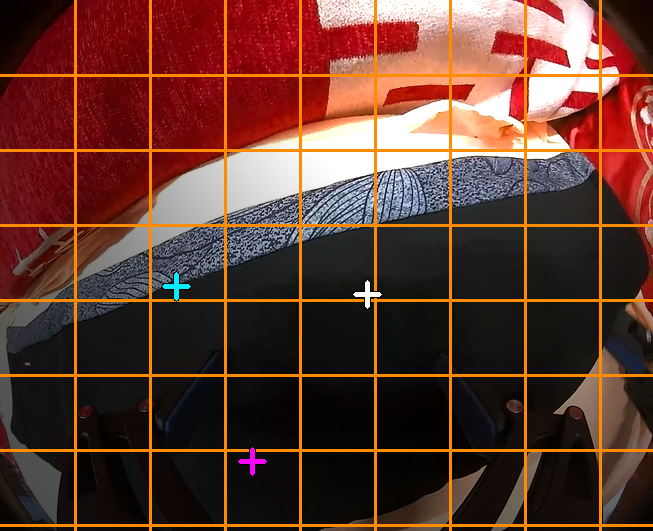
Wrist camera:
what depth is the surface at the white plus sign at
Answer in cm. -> 12.9cm.
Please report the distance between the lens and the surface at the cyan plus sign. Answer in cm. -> 14.0cm.
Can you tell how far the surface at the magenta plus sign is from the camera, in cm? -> 10.6cm.
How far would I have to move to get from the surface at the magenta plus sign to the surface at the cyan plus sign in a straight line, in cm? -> 11.7cm.
